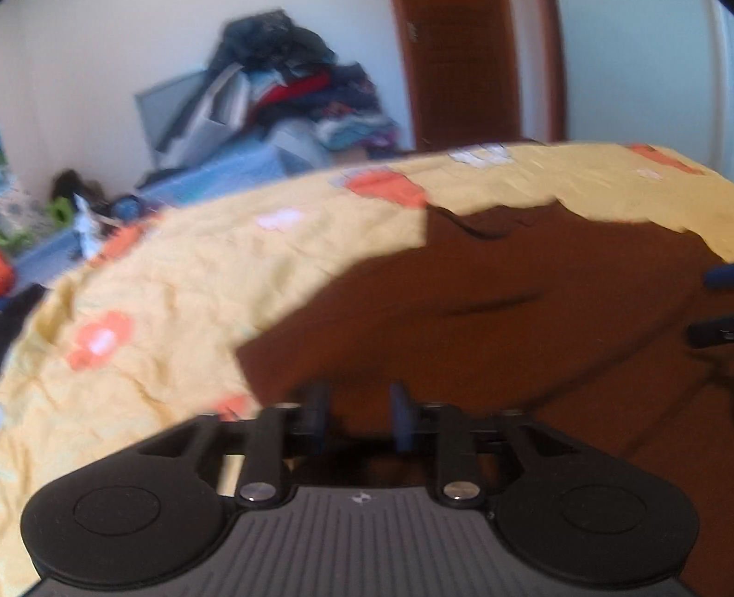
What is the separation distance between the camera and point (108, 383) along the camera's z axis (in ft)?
0.740

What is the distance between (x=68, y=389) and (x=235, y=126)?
5.042 feet

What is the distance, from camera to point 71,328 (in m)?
0.299

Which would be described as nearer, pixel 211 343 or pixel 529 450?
pixel 529 450

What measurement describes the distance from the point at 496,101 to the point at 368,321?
2.644 meters

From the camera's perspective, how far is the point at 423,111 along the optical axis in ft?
7.053

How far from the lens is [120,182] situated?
6.569 ft

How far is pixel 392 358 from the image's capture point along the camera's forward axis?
200 millimetres

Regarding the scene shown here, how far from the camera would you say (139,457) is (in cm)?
6.1

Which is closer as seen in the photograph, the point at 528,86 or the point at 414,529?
the point at 414,529

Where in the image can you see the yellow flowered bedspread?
(181, 285)

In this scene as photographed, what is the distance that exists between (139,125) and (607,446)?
2720 millimetres

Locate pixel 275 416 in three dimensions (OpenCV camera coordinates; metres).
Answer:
(-0.026, 0.033, 0.092)

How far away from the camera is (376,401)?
16.6 cm

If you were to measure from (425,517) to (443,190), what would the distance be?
401 millimetres

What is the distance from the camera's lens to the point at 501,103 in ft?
7.207

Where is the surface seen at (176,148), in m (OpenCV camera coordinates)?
(-1.066, -0.852, 1.621)

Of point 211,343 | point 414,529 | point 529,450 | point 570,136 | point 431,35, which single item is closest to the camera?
point 414,529
